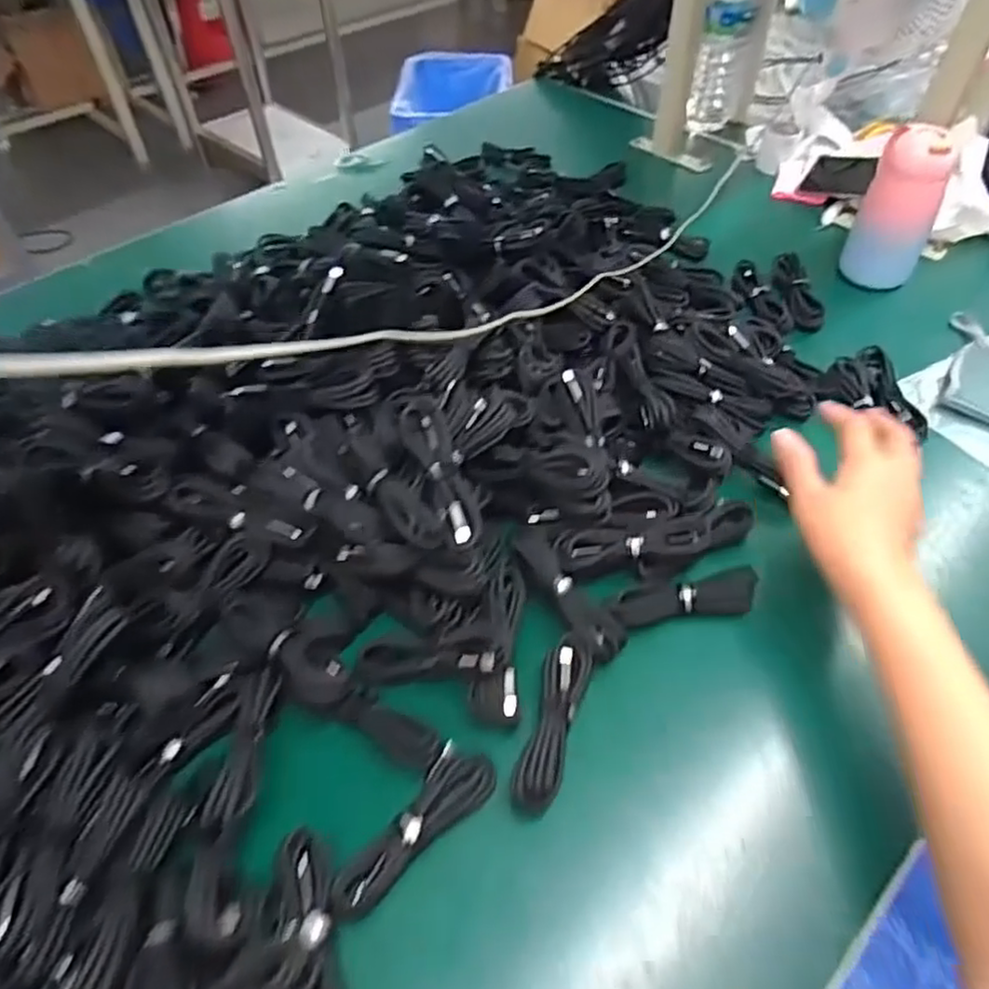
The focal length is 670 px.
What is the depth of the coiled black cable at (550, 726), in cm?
42.7
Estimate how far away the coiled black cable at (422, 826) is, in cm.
39.4
